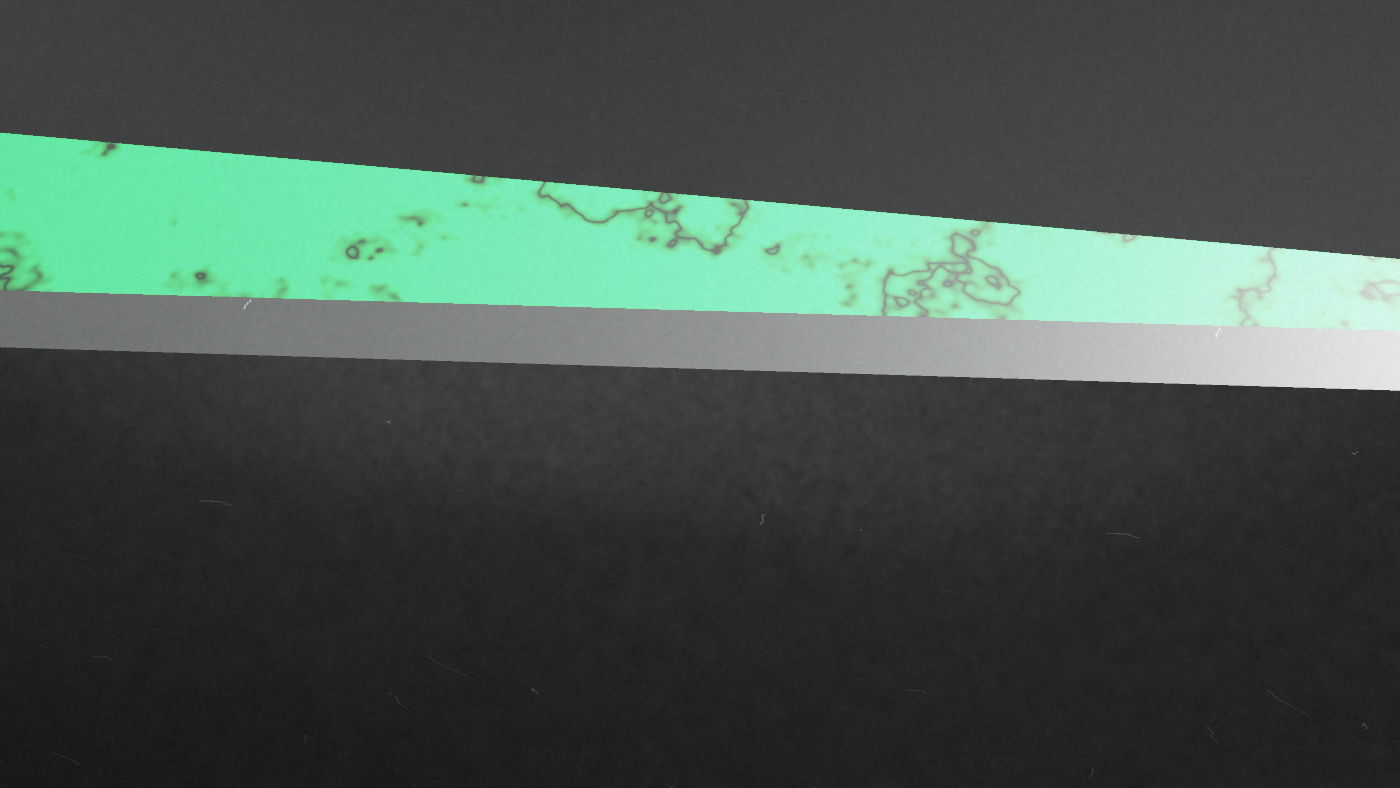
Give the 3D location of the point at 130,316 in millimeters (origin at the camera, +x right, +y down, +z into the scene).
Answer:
(-57, -8, 221)

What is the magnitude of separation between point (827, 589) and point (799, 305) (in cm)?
14.6

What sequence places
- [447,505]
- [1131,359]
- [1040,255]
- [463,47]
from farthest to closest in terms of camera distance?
[463,47], [1040,255], [447,505], [1131,359]

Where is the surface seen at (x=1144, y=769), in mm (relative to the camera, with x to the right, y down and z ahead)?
(53, 45, 264)

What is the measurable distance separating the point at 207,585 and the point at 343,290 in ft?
0.476

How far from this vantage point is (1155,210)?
4.874 feet

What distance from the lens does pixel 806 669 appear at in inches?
9.96

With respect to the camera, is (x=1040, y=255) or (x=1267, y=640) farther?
(x=1040, y=255)

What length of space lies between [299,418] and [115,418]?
0.064 feet

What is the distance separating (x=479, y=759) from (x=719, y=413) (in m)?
0.075

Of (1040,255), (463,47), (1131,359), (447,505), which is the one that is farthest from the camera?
(463,47)

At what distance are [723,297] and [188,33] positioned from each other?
1.336m

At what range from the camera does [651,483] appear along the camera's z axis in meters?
0.228

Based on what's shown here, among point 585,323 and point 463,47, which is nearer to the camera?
point 585,323

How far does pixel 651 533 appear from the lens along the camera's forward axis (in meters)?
0.235

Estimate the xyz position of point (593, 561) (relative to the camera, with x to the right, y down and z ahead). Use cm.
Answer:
(-1.2, 1.8, 24.0)

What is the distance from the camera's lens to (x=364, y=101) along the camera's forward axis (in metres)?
1.584

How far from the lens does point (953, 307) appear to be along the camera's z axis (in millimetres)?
380

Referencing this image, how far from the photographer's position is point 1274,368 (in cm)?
21.2

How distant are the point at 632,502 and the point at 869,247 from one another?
0.168 m

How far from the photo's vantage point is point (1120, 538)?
23.0 centimetres

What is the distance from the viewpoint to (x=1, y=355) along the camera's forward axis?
220mm
